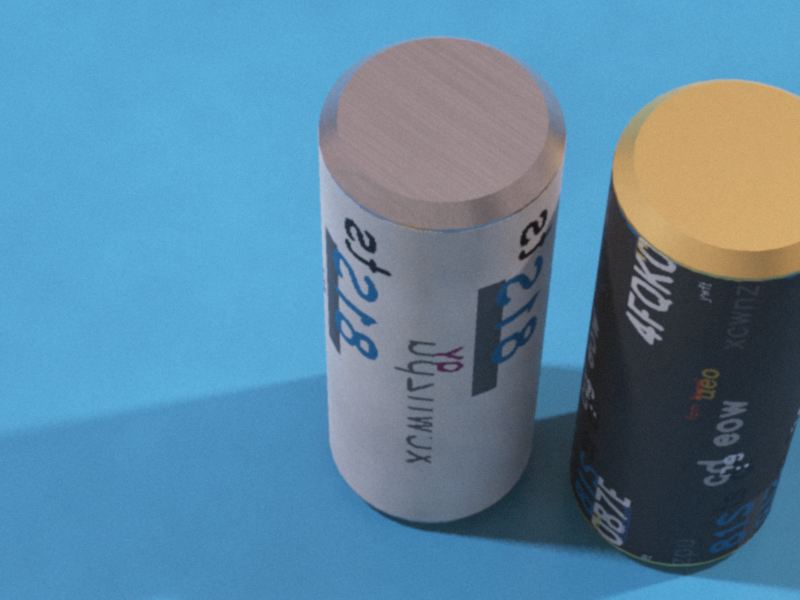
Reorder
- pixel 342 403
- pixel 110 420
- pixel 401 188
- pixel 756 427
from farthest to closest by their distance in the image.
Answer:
1. pixel 110 420
2. pixel 342 403
3. pixel 756 427
4. pixel 401 188

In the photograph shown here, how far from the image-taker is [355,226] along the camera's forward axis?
1.510 feet

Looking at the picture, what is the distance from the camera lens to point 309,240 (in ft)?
1.993

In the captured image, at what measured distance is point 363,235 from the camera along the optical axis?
460mm

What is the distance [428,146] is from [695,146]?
0.056 m

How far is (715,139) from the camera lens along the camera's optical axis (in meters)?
0.458

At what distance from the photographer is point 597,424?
517 mm

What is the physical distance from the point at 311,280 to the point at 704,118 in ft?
0.553

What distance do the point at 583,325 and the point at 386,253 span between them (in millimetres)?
143

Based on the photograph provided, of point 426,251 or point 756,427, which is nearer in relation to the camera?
point 426,251

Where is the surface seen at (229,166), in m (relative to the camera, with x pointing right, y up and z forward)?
(-0.049, 0.038, 0.622)

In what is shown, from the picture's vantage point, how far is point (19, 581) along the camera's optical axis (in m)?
0.547

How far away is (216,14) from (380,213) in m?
0.222

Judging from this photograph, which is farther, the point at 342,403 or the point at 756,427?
the point at 342,403

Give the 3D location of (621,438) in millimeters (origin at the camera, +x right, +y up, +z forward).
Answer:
(52, -32, 509)

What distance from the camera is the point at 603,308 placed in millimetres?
485

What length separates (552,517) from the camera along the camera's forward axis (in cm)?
55.8
